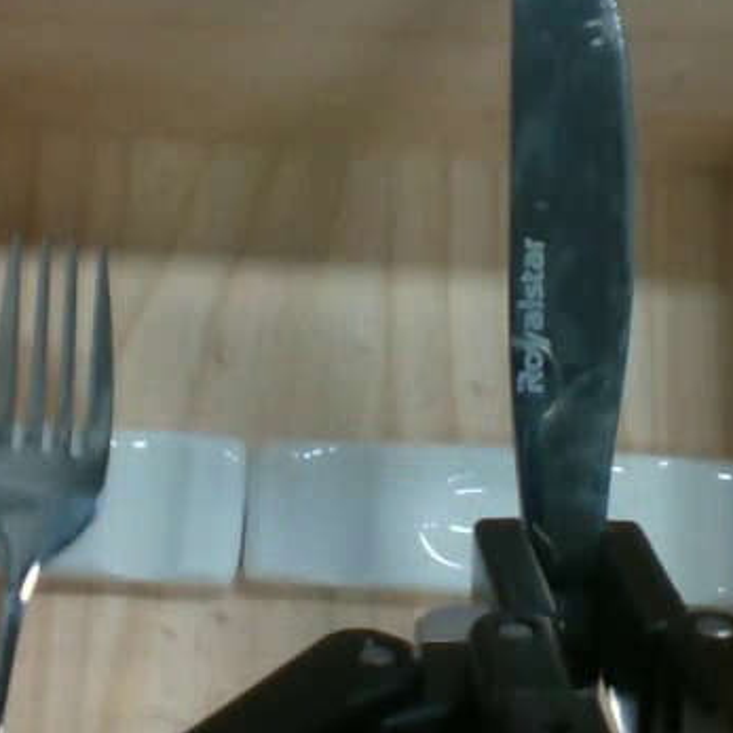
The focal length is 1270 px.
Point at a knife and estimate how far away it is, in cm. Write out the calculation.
Pixel: (569, 58)
Edge pixels: (512, 222), (630, 222)
Span in the image = 630 − 512 = 118 px
Physical span ≈ 1.6 cm
Depth = focal length × physical span ÷ span in the image = 1270 × 1.6 ÷ 118 = 17.2 cm
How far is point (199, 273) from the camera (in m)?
0.292
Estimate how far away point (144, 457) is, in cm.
27.6
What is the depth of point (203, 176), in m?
0.298
